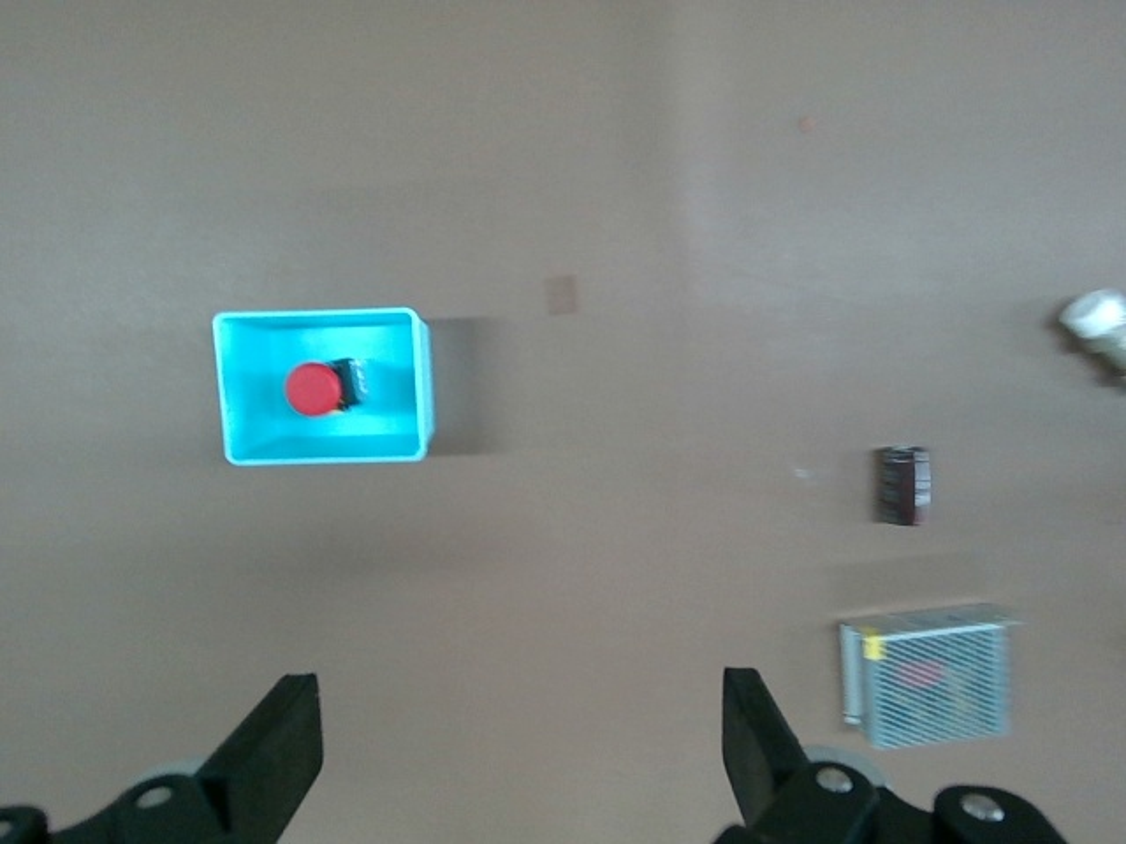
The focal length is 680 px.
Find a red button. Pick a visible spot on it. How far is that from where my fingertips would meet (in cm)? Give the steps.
Where the fingertips would meet: at (525, 687), depth ≈ 16.4 cm
Red button: at (314, 391), depth ≈ 47.7 cm
Forward = object depth − fingertip depth = 47.7 − 16.4 = 31.3 cm
Right of the fingertips ≈ -16.8 cm
Down from the fingertips ≈ -8.9 cm
Distance = √(forward² + right² + down²) = √(31.3² + (-16.8)² + (-8.9)²) = 36.6 cm
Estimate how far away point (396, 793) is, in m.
0.598
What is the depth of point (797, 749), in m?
0.117
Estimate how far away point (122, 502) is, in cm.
56.3
